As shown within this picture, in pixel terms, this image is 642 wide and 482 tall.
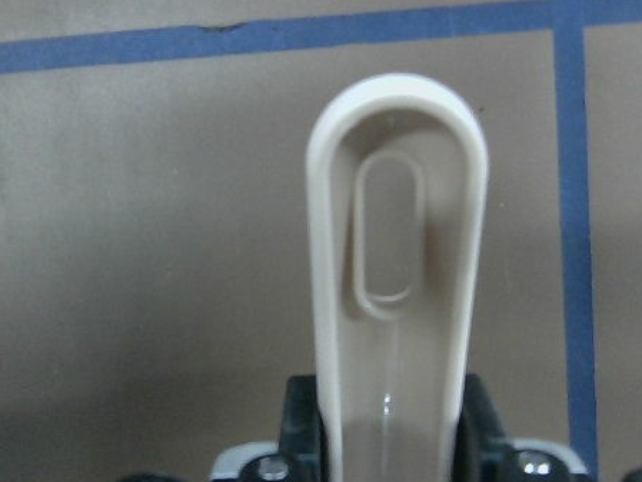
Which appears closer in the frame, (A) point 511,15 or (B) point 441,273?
(B) point 441,273

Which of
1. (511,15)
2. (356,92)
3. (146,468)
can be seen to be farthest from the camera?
(146,468)

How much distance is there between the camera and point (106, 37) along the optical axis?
8.56 inches

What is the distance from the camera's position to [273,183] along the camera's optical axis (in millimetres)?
222

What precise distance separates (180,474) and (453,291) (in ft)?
0.450

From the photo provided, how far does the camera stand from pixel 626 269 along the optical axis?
0.729 ft

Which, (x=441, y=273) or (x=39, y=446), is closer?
(x=441, y=273)

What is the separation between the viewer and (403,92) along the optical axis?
137 millimetres

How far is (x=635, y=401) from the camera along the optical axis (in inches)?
8.96

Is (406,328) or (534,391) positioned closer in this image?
(406,328)

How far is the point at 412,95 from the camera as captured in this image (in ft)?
0.455

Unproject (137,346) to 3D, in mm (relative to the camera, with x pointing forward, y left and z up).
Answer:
(230, 63, -36)

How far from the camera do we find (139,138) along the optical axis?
221 millimetres

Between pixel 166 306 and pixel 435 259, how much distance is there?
0.110 meters

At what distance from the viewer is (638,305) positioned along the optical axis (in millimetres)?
223

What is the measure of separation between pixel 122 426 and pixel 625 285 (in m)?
0.179

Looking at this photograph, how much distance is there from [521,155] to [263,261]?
3.63 inches

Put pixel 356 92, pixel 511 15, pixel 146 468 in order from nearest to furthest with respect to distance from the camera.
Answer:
pixel 356 92
pixel 511 15
pixel 146 468

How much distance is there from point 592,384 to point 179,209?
6.01 inches

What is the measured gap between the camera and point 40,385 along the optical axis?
9.17 inches

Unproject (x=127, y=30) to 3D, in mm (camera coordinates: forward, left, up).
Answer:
(217, 62, 68)

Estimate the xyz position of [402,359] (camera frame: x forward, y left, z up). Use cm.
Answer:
(15.4, -1.9, -2.8)

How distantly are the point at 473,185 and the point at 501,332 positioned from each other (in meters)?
0.092
